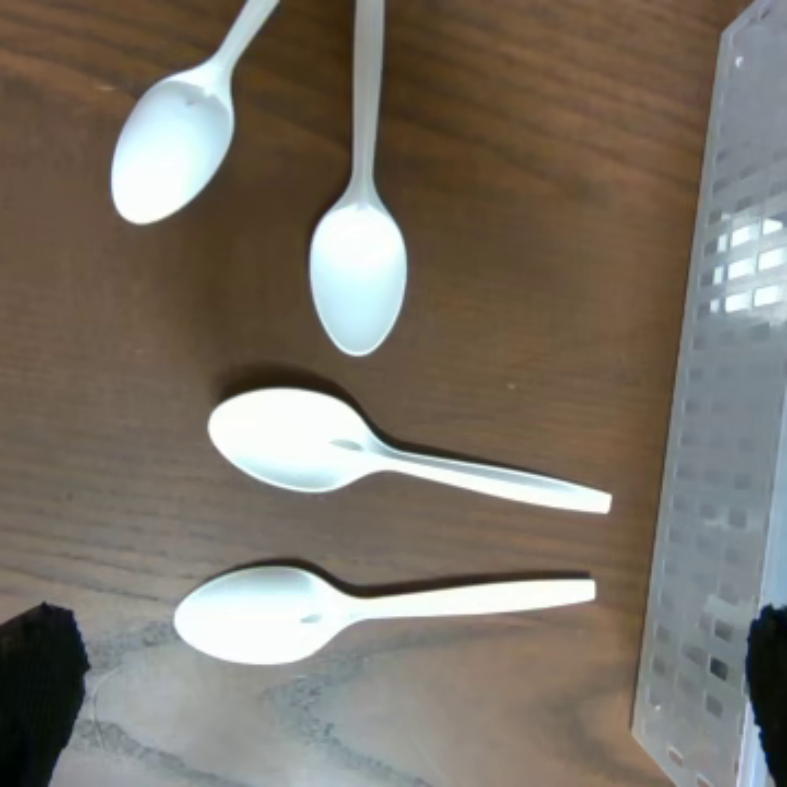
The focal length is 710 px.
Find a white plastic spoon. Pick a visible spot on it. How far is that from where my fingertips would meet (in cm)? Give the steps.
Where the fingertips would meet: at (400, 646), depth ~ 9.5 cm
White plastic spoon: at (175, 134), depth ~ 26.2 cm
Forward = object depth - fingertip depth = 26.2 - 9.5 = 16.7 cm
Right of the fingertips ~ -8.5 cm
Down from the fingertips ~ -13.0 cm
Distance = sqrt(forward**2 + right**2 + down**2) = sqrt(16.7**2 + (-8.5)**2 + (-13.0)**2) = 22.8 cm
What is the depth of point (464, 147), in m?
0.29
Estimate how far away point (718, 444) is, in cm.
27.1
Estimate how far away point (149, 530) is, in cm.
26.6
